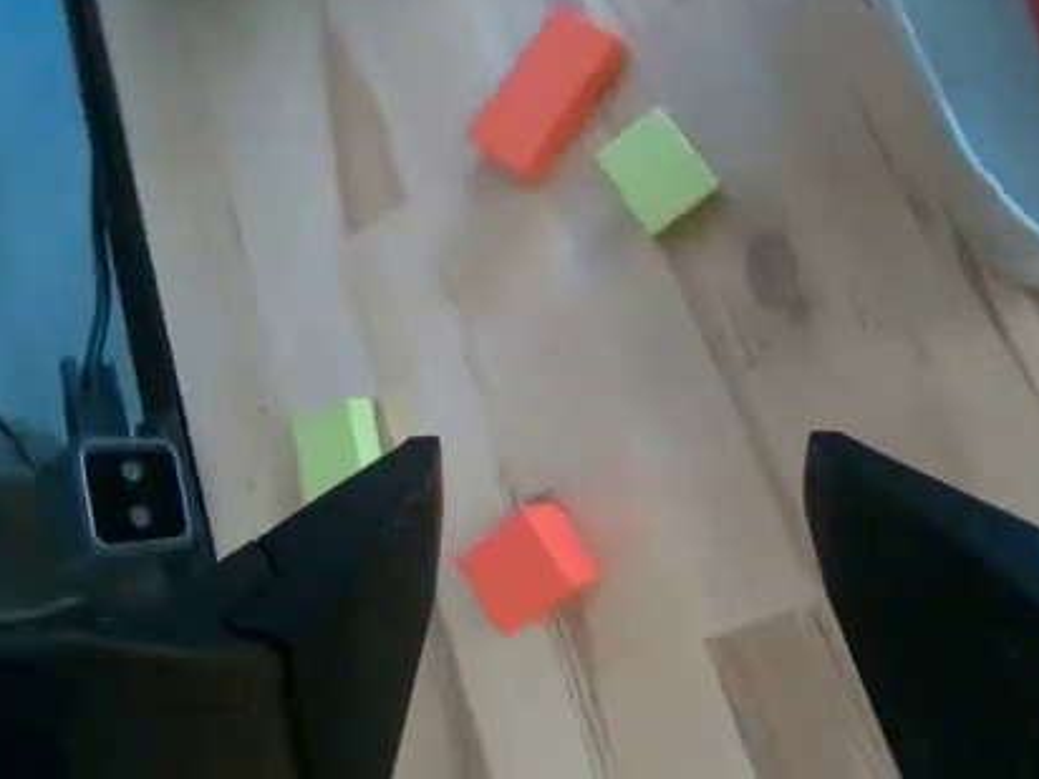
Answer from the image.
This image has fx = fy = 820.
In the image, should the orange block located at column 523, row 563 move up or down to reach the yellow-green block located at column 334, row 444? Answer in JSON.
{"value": "up"}
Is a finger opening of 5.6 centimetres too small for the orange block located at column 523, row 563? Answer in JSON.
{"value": false}
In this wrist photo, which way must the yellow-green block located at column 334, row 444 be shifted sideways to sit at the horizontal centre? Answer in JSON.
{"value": "right"}
